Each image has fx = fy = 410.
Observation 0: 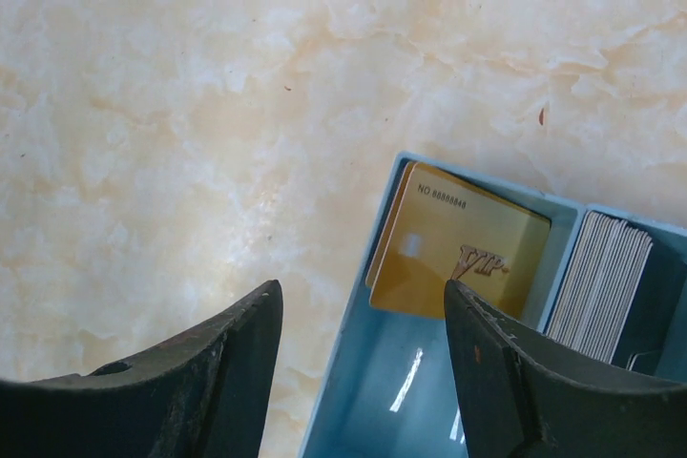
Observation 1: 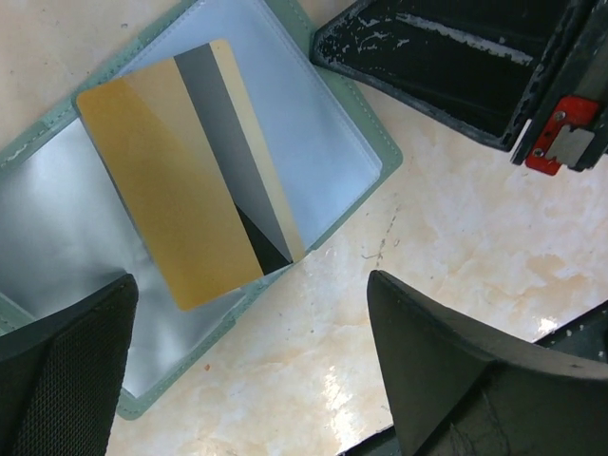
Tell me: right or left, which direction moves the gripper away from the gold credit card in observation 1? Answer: Right.
